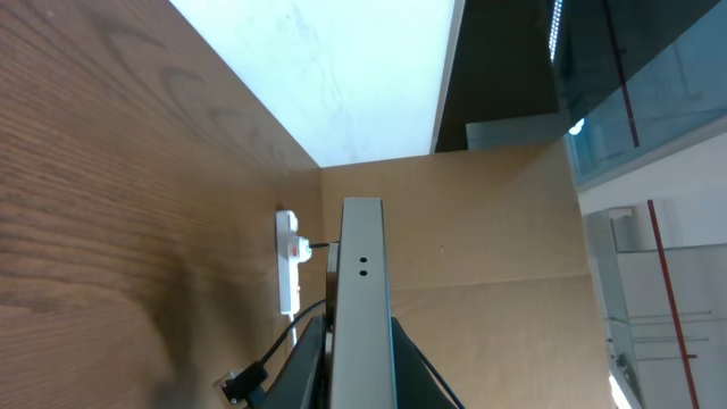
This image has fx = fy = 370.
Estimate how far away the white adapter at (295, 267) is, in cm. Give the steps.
Actual size: about 20.6 cm
Edge pixels: (292, 212), (298, 311)
Size in the image = sqrt((298 - 292)^2 + (311 - 212)^2) = 99 px
Depth = focal length * actual size / size in the image = 370 * 20.6 / 99 = 77.0 cm
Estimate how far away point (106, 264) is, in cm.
31.7
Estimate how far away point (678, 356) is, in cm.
272.3
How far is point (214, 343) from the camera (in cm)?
47.8
